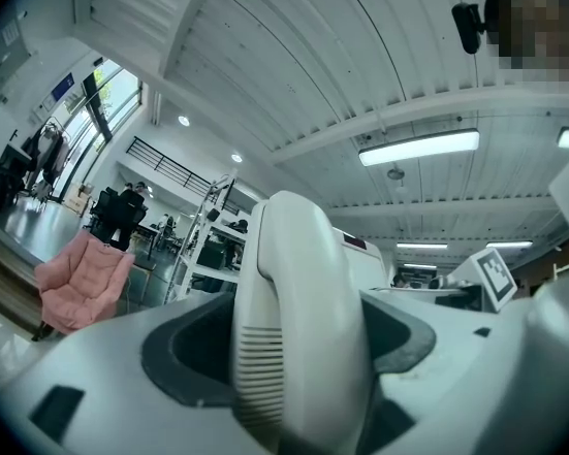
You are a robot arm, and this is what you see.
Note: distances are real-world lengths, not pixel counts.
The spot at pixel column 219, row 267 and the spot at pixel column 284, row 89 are 2.01 metres apart.
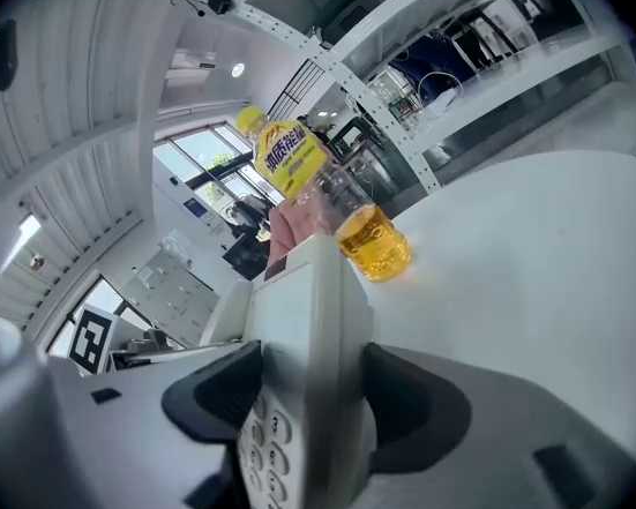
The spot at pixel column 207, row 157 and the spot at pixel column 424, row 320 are 5.91 metres apart.
